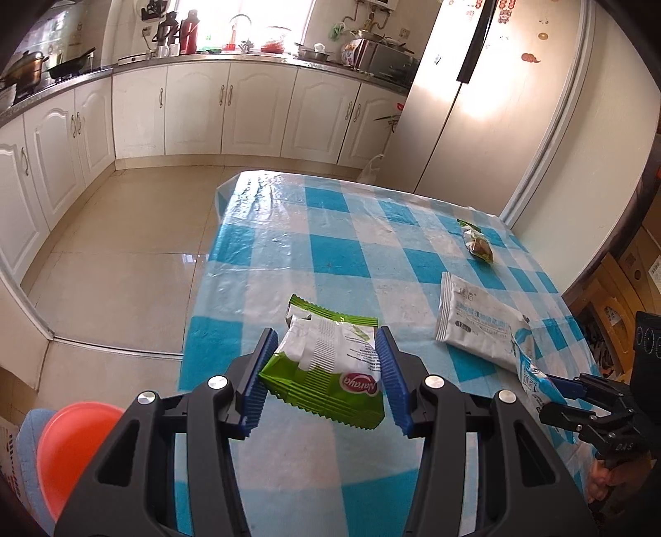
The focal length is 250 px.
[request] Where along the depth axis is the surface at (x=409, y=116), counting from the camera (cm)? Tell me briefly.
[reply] 107.1 centimetres or so.
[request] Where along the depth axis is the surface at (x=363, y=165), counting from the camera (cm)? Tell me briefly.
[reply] 171.9 centimetres or so.
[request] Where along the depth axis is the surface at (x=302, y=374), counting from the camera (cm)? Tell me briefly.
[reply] 9.8 centimetres or so.
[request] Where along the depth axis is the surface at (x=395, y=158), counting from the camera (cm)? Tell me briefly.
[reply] 122.1 centimetres or so.
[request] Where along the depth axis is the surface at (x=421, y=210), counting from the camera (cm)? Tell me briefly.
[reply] 39.0 centimetres or so.
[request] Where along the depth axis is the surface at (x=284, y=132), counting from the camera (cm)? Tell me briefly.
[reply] 144.4 centimetres or so.
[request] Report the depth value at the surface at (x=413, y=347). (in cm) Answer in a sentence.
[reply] It's roughly 19.1 centimetres from the lens.
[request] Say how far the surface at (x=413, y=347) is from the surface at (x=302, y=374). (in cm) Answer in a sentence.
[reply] I'd say 12.5 centimetres.
